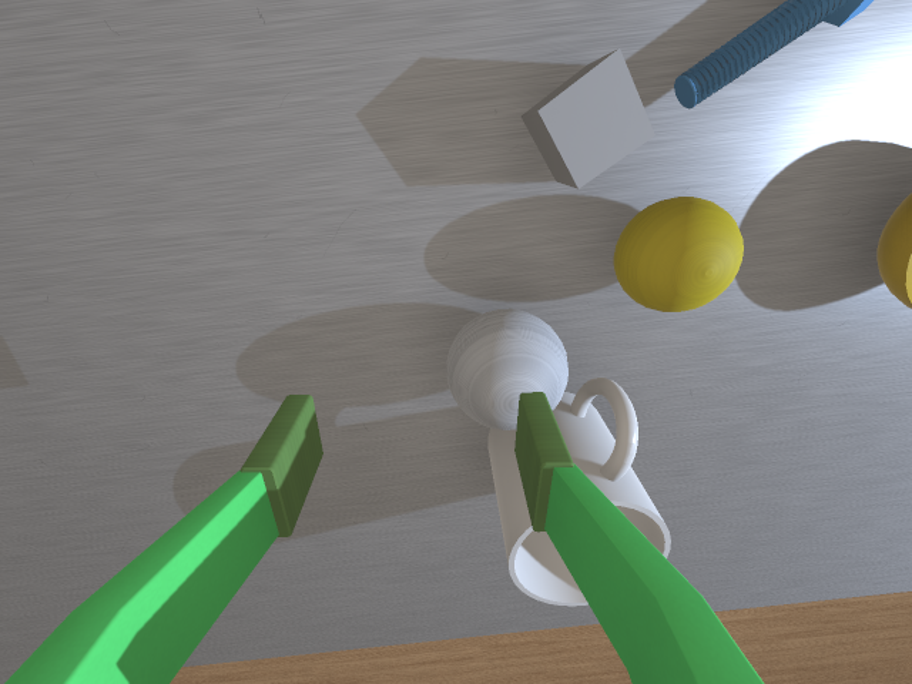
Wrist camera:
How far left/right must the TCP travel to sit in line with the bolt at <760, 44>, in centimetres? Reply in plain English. The left/right gap between the gripper fingers and the bolt at <760, 44> measures 14.6 centimetres right.
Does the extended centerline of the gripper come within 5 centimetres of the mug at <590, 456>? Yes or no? No
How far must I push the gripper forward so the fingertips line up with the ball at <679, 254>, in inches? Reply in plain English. The remaining forward travel before the fingers are even with the ball at <679, 254> is 2.3 inches.
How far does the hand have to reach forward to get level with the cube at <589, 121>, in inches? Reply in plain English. In the gripper's forward direction, the gap from the tips to the cube at <589, 121> measures 2.9 inches.
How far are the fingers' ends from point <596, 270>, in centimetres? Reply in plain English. Measured from the fingertips, point <596, 270> is 15.0 centimetres away.
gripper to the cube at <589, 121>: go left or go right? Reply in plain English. Compared with the jaws, the cube at <589, 121> is off to the right.
